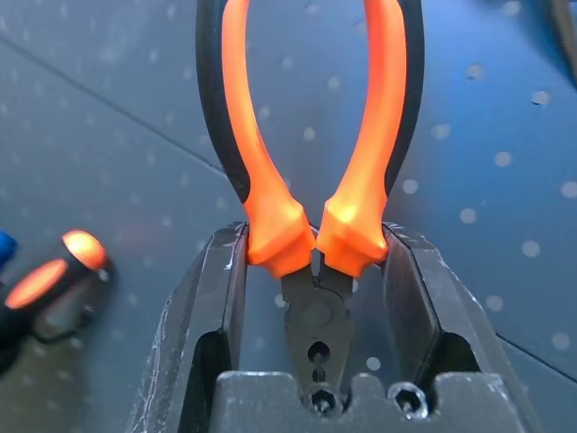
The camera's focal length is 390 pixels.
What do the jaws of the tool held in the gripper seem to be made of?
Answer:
Dark metal
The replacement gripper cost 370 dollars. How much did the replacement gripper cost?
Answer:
370 dollars
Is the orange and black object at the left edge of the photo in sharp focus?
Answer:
No, it looks blurry compared with the tool in the middle.
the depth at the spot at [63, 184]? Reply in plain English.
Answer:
Roughly 23.6 centimeters.
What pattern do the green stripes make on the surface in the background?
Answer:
There are no green stripes; it has pale dots.
